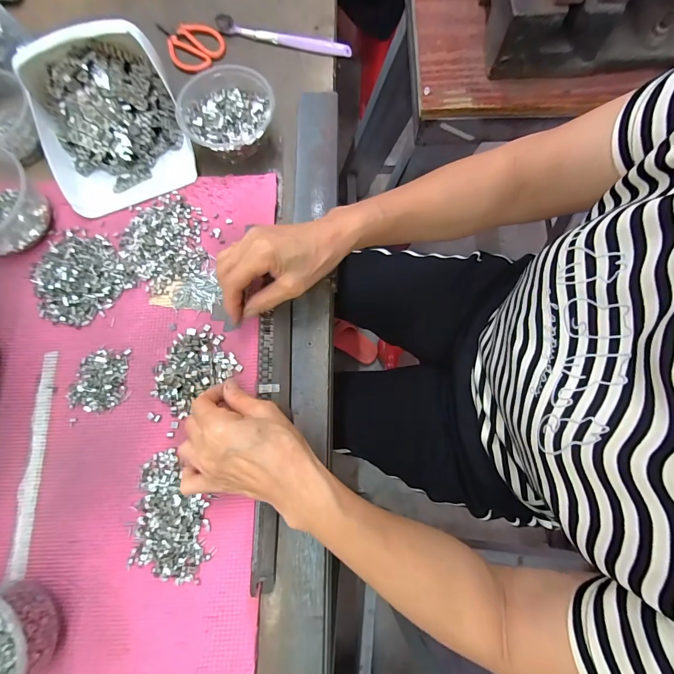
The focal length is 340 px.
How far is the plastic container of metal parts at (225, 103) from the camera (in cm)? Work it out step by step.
Edge pixels: (176, 107), (274, 107)
True size ≈ 11.5 cm
Size in the image = 274 - 176 = 98 px
Depth = focal length × true size / size in the image = 340 × 11.5 / 98 = 39.9 cm
